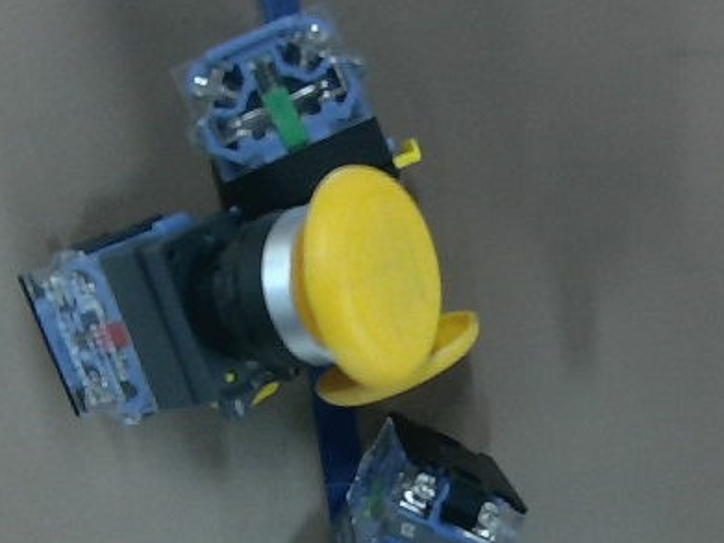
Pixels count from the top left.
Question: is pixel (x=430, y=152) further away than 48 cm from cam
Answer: no

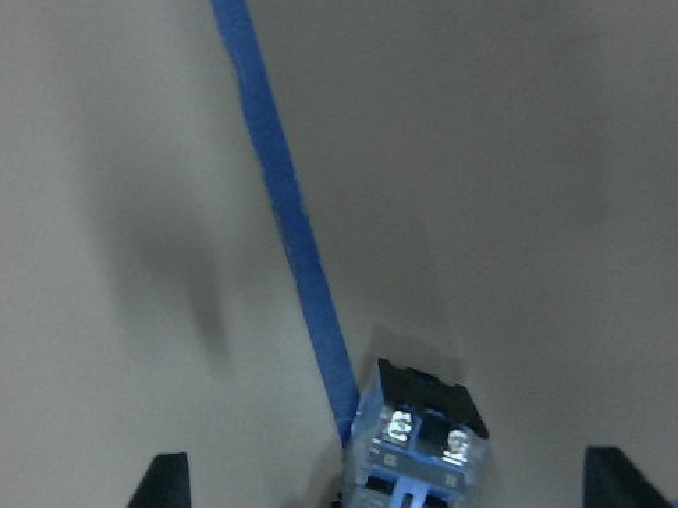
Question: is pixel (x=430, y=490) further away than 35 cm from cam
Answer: no

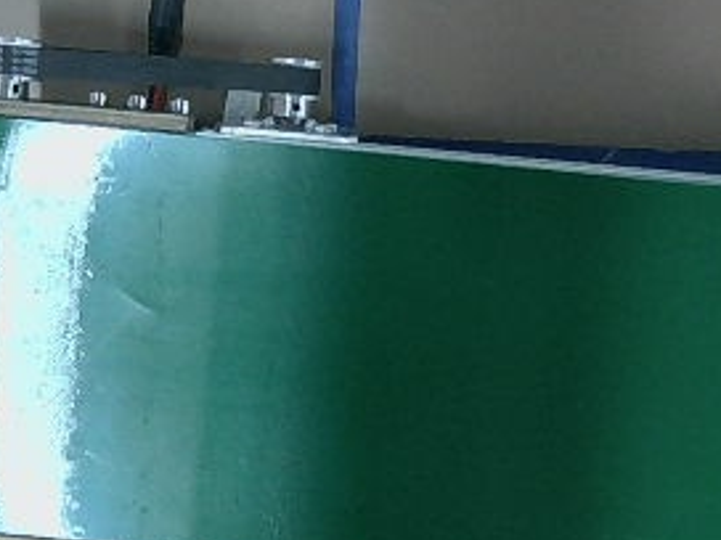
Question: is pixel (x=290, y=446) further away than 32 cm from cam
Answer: yes

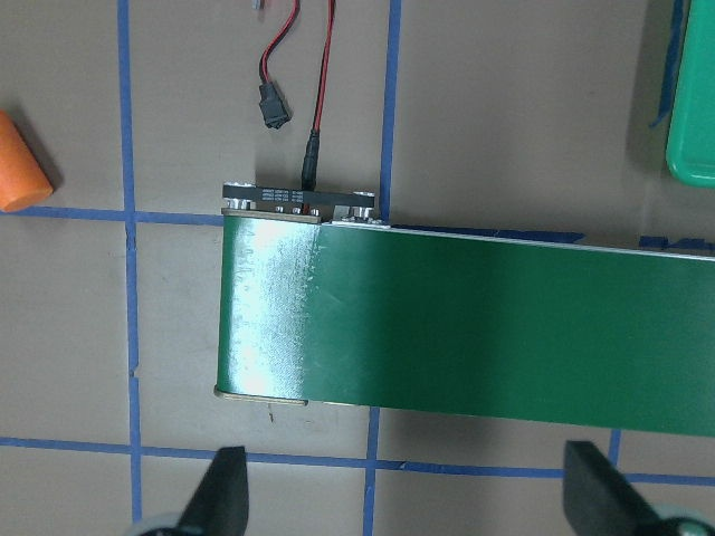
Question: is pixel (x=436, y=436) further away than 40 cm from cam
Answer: yes

